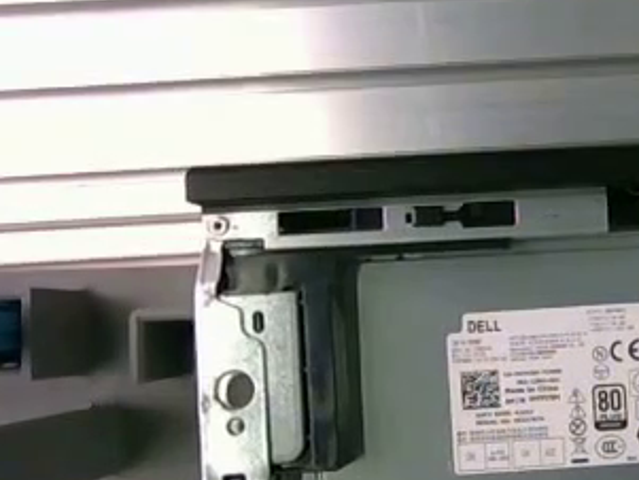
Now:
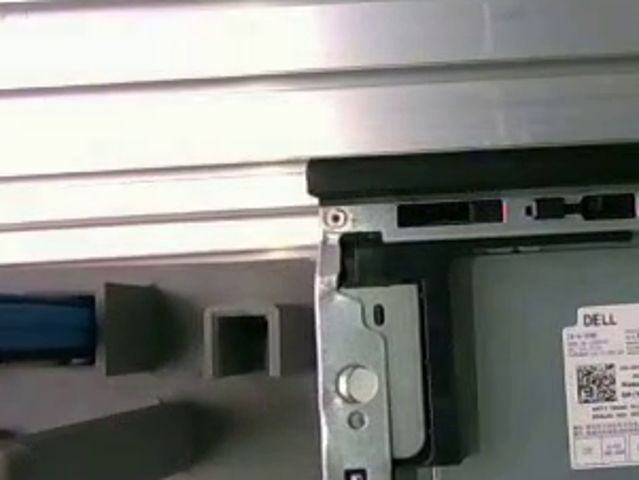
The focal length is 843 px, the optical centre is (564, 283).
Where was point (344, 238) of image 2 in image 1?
[226, 246]
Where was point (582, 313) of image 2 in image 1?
[467, 319]
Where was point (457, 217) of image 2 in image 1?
[338, 225]
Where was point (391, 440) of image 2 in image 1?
[270, 446]
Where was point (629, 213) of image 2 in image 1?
[508, 221]
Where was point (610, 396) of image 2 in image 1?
[494, 402]
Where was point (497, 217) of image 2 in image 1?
[378, 225]
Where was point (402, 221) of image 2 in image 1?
[282, 229]
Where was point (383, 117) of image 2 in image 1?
[316, 122]
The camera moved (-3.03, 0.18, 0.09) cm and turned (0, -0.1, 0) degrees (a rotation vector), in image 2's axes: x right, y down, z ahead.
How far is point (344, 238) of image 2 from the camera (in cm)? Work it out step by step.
In image 1: (226, 246)
Lens distortion: small
With the camera's turn undone = (226, 246) rotated by (0, 0.1, 0) degrees = (228, 246)
Shift in x = 228 - 344 = -116 px
Pixels from centre = 228 - 564 = -336 px
Depth = (focal length * move right - pixels from centre * move ahead) / shift = (843 * (-3.03) - (-336) * 0.09) / (-116) = (-2554.29 - (-30.24)) / (-116) = -2524.05 / (-116) = 21.8 cm
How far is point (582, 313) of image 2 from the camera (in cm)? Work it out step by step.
In image 1: (467, 319)
Lens distortion: small
With the camera's turn undone = (467, 319) rotated by (0, 0.1, 0) degrees = (468, 319)
Shift in x = 468 - 582 = -114 px
Pixels from centre = 468 - 564 = -96 px
Depth = (focal length * move right - pixels from centre * move ahead) / shift = (843 * (-3.03) - (-96) * 0.09) / (-114) = (-2554.29 - (-8.64)) / (-114) = -2545.65 / (-114) = 22.3 cm
